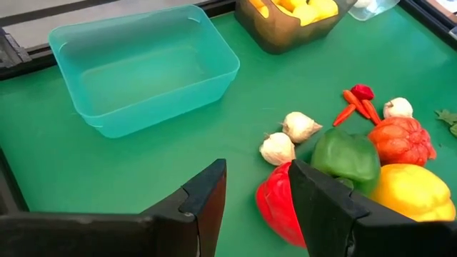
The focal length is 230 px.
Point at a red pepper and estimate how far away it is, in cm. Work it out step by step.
Location: (360, 89)
Edge pixels: (355, 84), (370, 99)
Size in the image = √((370 − 355)² + (99 − 84)²) = 21 px
Actual size ≈ 3.4 cm
Depth = focal length × actual size / size in the image = 230 × 3.4 / 21 = 37.2 cm
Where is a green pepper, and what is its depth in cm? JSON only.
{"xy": [345, 158], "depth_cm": 25.6}
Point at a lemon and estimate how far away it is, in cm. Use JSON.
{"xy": [305, 11], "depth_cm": 39.3}
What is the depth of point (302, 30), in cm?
37.3
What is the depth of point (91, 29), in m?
0.273
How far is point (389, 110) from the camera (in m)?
0.372
